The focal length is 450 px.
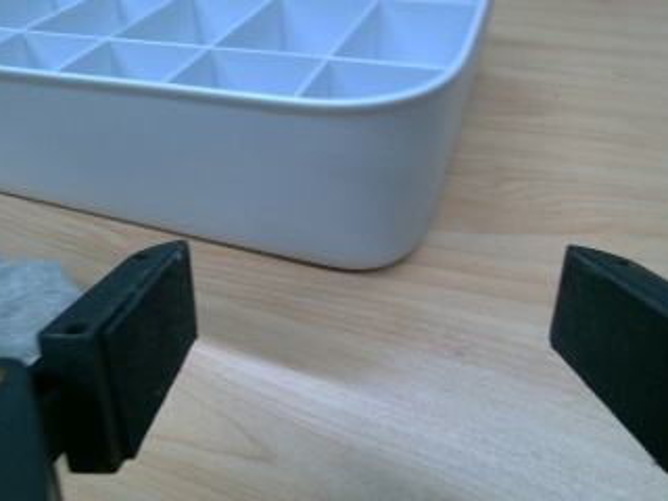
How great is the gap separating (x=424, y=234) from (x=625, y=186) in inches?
4.06

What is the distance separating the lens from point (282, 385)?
0.503 ft

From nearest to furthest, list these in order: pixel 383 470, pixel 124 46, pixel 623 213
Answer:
pixel 383 470 → pixel 623 213 → pixel 124 46

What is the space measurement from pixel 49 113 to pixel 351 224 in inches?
4.78

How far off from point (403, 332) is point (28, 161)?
0.18 meters

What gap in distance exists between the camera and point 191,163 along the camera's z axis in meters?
0.16

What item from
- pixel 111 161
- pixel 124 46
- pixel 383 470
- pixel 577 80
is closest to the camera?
pixel 383 470

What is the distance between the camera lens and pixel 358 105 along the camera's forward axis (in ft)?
0.41

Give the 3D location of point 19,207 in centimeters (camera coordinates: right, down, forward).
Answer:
(-16.0, -2.2, 23.0)

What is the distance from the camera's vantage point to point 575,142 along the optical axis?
9.46 inches

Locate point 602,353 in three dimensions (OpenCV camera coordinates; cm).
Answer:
(4.9, 1.9, 8.2)

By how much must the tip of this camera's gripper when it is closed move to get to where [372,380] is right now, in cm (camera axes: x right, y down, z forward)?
(0.4, 3.5, 3.9)

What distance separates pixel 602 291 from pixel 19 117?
0.680ft

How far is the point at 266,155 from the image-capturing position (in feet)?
0.48

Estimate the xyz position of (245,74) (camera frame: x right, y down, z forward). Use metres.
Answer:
(-0.043, -0.085, 0.218)

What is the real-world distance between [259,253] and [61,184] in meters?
0.10

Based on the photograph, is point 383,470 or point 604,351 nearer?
point 604,351

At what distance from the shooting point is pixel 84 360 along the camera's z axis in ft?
0.21

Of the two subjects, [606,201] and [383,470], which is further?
[606,201]

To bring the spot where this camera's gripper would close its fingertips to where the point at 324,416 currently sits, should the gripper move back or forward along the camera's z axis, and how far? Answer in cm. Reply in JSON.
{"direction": "forward", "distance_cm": 3.2}

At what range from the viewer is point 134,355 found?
0.07 metres

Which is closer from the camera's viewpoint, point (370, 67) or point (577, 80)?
point (370, 67)

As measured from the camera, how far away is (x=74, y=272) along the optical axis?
0.644 feet

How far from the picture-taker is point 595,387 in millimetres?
84

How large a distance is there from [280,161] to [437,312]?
0.260 feet

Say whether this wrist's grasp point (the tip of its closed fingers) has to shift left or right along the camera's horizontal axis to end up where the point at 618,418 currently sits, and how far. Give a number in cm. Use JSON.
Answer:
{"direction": "right", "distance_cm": 4.1}

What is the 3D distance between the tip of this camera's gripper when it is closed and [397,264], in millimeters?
76
